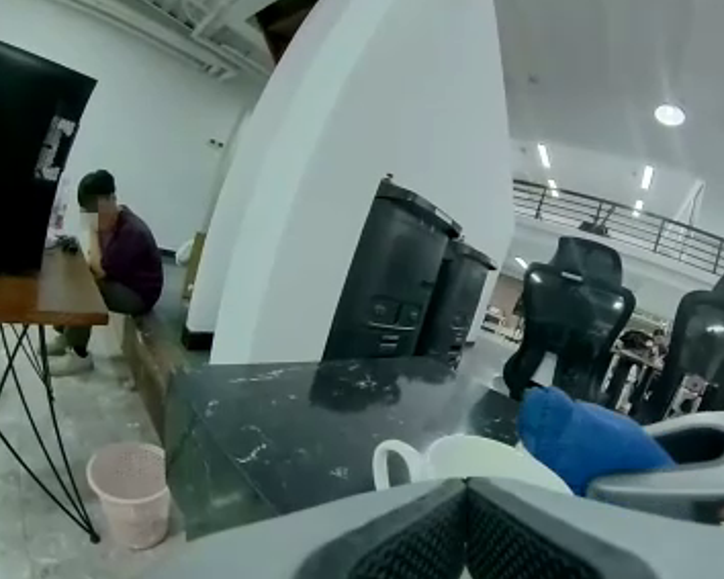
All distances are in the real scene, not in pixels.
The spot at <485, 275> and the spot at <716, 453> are 218 cm apart.
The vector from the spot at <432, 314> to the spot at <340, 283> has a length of 114 cm.
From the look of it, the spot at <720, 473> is 6 cm from the camera.
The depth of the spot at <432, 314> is 193 cm.
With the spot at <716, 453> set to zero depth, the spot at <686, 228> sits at 398 cm.
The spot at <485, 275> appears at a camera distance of 214 cm.
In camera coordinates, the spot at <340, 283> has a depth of 91 cm.
